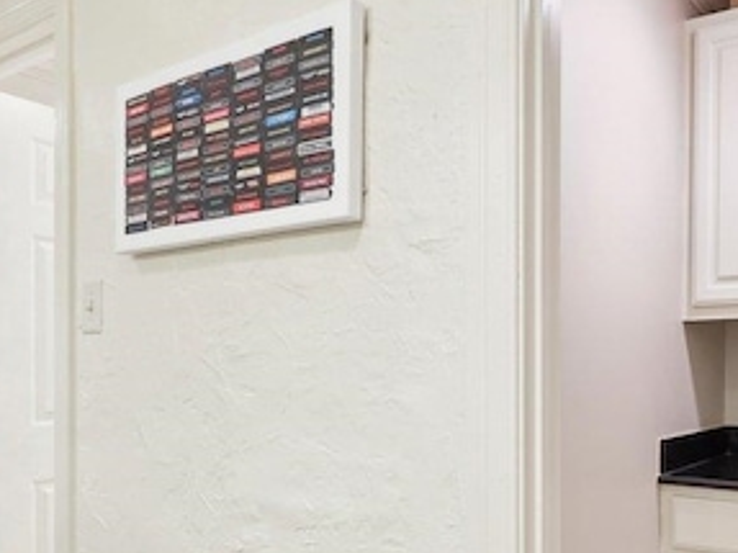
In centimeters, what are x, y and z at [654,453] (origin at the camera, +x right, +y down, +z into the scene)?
(88, 54, 213)

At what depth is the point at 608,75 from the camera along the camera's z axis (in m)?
2.01

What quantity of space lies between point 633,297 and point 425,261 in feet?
3.27

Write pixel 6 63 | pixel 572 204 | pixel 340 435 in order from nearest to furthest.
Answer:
1. pixel 340 435
2. pixel 572 204
3. pixel 6 63

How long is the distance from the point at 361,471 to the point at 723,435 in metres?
1.79

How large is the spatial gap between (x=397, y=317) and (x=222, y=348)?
49cm

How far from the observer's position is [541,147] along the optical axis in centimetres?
122

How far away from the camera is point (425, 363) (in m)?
1.30

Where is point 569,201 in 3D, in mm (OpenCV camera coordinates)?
(502, -183, 1817)

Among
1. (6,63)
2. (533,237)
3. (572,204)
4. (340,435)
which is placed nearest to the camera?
(533,237)

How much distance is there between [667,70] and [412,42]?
4.23 feet

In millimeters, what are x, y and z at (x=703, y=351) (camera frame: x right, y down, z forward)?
(1198, 262, 2492)

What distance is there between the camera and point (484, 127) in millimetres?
1245

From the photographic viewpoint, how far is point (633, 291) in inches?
81.4

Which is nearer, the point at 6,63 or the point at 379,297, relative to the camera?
the point at 379,297

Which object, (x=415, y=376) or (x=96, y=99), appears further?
(x=96, y=99)

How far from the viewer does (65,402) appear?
6.73 feet

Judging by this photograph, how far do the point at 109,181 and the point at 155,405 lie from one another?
1.86 ft

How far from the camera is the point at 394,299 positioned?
137 cm

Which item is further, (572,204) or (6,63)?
(6,63)

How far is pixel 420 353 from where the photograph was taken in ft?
4.31

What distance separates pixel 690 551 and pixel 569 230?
1.09 meters

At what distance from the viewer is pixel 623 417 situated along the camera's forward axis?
6.46ft
